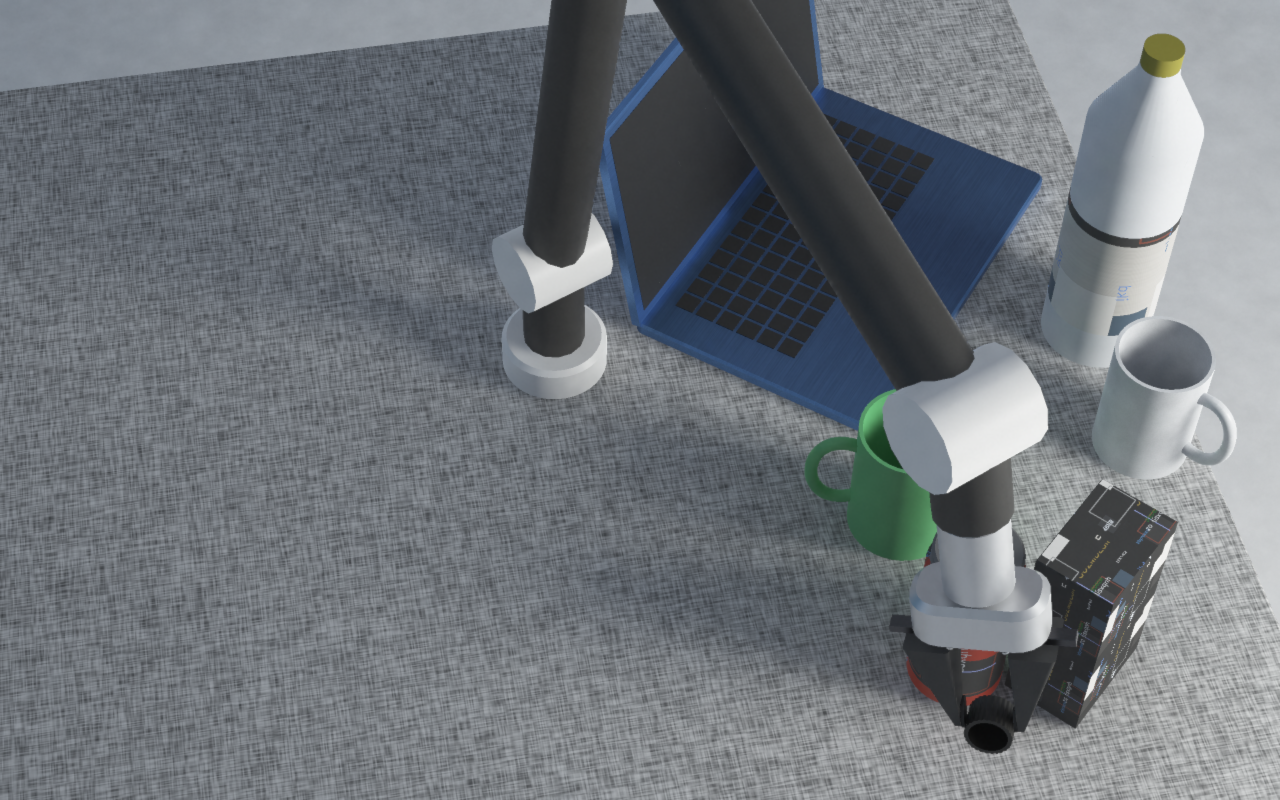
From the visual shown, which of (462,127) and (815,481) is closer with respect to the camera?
(815,481)

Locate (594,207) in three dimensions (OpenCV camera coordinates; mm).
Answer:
(-39, -166, 2003)

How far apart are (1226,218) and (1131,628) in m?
1.497

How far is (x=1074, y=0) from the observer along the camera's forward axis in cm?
330.8

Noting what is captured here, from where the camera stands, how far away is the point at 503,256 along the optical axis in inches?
70.22

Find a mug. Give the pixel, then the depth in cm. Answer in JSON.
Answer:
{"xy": [1153, 416], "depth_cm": 176.5}

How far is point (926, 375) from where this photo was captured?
4.331ft

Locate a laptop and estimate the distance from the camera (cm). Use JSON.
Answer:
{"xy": [744, 251], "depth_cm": 195.5}

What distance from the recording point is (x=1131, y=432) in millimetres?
1788

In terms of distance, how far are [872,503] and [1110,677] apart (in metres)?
0.215

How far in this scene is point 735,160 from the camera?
1.970 meters

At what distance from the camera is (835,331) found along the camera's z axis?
6.240 feet

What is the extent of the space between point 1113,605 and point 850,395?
0.365m

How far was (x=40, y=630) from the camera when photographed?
1.726 meters

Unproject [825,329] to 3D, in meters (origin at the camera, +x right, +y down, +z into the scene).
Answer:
(0.152, -0.058, 1.903)

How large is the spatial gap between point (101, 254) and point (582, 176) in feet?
1.674

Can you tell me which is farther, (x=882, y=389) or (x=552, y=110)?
(x=882, y=389)

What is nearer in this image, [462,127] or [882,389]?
[882,389]

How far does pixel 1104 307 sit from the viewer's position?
184.0 centimetres
